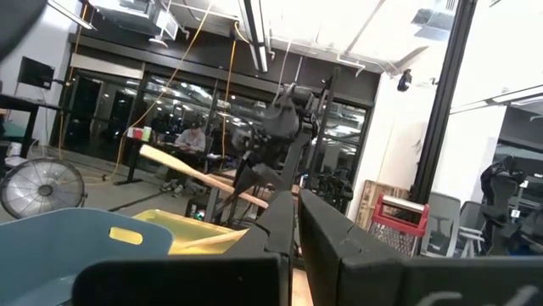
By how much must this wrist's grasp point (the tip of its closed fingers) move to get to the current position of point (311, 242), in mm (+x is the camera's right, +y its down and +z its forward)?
(1, 7, -28)

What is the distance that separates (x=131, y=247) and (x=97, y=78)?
5.237m

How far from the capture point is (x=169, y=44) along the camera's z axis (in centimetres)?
464.0

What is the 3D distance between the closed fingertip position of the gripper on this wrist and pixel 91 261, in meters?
0.507

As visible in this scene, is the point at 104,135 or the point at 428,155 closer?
the point at 428,155

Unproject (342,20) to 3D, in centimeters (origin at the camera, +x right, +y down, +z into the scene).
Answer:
(87.3, -170.4, 345.2)

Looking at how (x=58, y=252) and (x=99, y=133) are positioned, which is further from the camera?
(x=99, y=133)

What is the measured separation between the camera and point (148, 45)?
4.643 meters

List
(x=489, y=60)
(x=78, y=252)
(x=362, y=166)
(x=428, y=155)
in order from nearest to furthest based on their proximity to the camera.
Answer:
(x=78, y=252) < (x=428, y=155) < (x=489, y=60) < (x=362, y=166)

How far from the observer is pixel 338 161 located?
4.702 meters

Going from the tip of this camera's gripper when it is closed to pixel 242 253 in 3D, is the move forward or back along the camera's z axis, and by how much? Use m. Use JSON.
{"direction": "back", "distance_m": 0.051}

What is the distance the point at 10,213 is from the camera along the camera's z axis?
2.185 meters

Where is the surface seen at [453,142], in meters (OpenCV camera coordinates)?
(2.429, -0.180, 3.669)

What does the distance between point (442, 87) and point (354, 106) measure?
4.075 meters

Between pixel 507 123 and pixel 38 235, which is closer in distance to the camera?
pixel 38 235

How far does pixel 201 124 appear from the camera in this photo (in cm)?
462.5

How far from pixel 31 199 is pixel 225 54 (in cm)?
335.7

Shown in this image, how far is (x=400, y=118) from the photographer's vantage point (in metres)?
4.304

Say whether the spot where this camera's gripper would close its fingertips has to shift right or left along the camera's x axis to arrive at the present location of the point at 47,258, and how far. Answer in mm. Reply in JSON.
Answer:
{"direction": "left", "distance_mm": 359}

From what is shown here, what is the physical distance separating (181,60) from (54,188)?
2980 mm

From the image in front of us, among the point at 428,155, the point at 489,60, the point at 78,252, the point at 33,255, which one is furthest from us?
the point at 489,60

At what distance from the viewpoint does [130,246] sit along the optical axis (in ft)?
1.540

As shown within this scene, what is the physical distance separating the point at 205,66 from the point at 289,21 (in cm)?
167.9

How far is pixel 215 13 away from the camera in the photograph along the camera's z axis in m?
4.076

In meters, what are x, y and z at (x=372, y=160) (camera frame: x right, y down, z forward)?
(1.604, 0.072, 4.418)

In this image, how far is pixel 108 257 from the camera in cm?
46.9

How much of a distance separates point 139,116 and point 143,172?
95.5 cm
